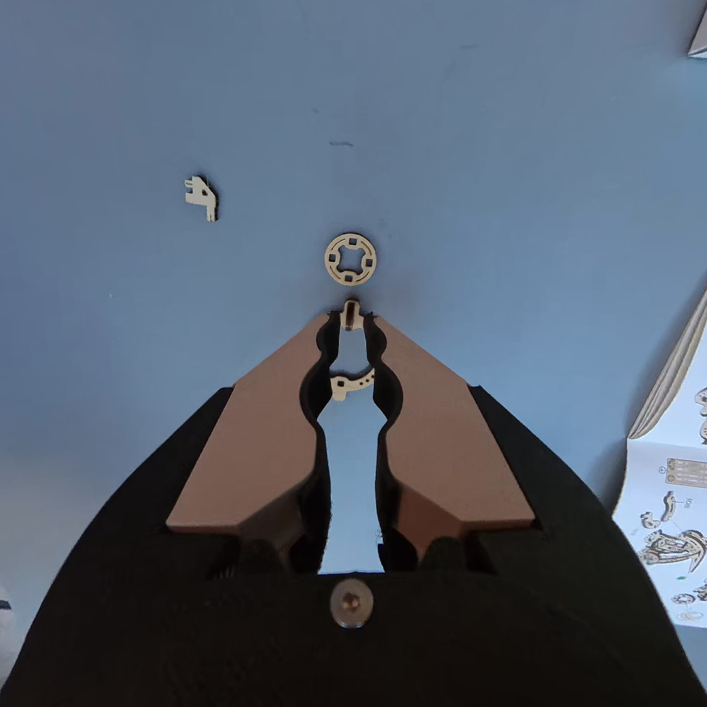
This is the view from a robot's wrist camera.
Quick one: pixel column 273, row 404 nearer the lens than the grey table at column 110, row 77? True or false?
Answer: True.
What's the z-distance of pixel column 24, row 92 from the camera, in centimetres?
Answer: 13.5
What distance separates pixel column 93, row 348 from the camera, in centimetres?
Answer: 18.2
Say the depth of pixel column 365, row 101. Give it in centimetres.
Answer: 13.1
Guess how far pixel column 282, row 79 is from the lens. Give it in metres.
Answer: 0.129
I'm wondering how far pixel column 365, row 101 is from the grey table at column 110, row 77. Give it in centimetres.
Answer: 9.2
